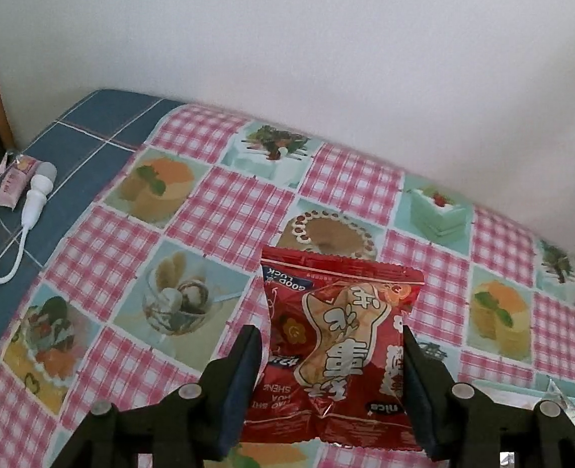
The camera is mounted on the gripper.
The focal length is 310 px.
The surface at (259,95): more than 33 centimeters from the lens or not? yes
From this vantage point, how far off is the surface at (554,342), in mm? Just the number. 296
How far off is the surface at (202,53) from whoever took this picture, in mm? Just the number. 447
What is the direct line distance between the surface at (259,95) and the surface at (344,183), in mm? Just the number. 211
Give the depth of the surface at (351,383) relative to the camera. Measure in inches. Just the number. 3.7
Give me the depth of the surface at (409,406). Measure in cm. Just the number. 8.2
